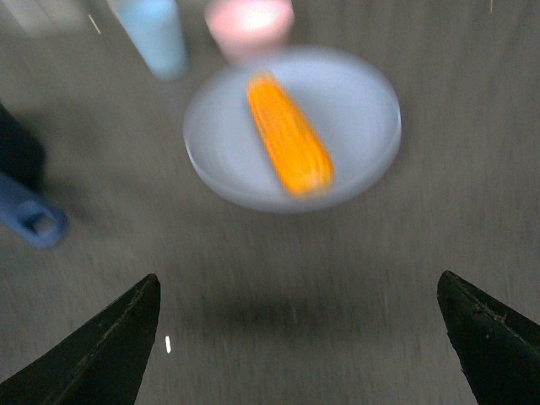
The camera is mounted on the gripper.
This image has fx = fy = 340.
Does the spot at 441,236 appear closer to the camera than the spot at 261,45 in this picture?
yes
How far do you reckon the spot at 310,247 is from the spot at 170,225, in millimeters? Leave out the unit.
140
Let me know the depth of the spot at 366,354. (in millimeters) Leave out the unit.
246
